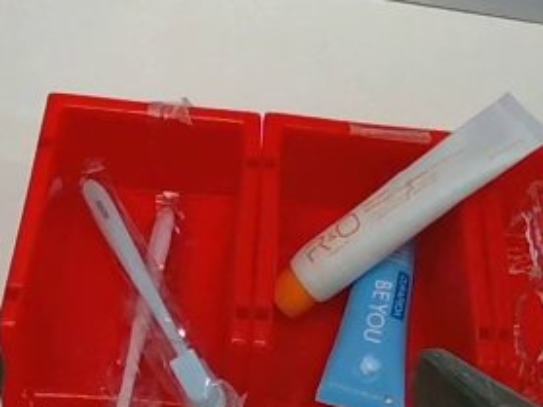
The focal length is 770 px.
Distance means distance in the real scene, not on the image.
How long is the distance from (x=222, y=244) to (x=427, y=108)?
189 millimetres

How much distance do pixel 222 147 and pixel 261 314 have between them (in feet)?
0.381

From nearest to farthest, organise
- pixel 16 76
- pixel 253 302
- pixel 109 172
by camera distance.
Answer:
pixel 253 302 < pixel 109 172 < pixel 16 76

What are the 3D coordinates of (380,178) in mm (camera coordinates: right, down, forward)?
(64, -14, 463)

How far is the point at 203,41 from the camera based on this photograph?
0.564m

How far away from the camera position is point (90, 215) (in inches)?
18.16

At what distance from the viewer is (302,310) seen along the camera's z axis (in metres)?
0.438

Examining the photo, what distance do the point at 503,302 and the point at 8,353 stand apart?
24.7 cm

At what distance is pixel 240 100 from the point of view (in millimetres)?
540

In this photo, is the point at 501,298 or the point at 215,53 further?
the point at 215,53

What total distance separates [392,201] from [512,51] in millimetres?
233

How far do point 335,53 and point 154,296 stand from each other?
0.252m

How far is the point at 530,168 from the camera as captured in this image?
445mm

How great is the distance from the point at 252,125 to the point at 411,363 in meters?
0.161

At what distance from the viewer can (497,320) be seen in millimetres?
385

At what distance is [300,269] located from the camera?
0.432 meters

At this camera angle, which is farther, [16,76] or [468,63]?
[468,63]

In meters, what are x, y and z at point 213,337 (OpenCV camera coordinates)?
(-0.032, 0.073, 0.408)

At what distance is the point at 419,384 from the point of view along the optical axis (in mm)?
145

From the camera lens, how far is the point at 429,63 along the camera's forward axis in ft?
1.892

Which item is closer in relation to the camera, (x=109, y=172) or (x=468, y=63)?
(x=109, y=172)

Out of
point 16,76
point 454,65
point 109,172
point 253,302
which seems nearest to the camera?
point 253,302

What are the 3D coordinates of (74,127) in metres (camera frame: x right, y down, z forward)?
(-0.111, -0.042, 0.431)
